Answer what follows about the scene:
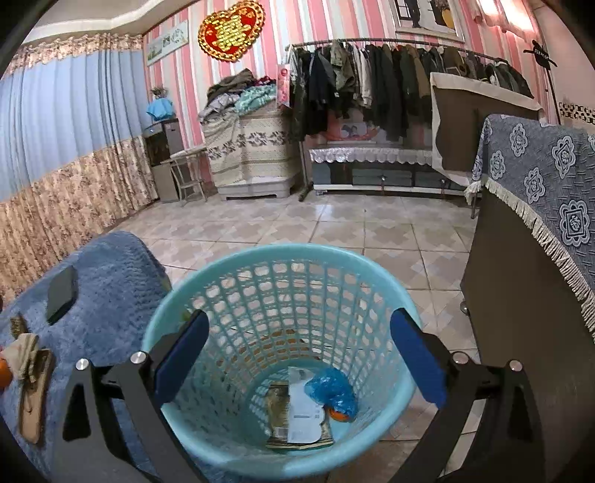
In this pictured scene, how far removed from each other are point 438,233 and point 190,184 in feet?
8.119

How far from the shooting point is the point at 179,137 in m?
2.348

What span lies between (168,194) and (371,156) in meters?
2.369

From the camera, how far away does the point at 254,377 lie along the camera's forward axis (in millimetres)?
340

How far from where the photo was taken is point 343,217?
1.526m

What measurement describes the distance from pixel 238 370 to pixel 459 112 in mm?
1767

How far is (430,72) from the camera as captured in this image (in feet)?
3.304

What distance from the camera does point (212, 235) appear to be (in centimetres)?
152.1

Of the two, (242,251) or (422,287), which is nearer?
(242,251)

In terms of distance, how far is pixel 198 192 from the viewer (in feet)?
8.198

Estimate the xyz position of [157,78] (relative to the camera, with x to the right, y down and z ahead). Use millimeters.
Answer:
(-1862, -2192, 1987)

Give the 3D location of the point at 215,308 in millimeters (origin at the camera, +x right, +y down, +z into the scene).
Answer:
(-108, 85, 276)

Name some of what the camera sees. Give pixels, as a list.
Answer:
- turquoise basket (222, 457)

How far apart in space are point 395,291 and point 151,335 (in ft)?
0.764

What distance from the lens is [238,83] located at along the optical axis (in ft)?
5.306

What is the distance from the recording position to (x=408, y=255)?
106.4 cm

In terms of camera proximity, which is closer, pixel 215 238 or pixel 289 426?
pixel 289 426

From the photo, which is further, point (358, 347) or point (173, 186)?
point (173, 186)
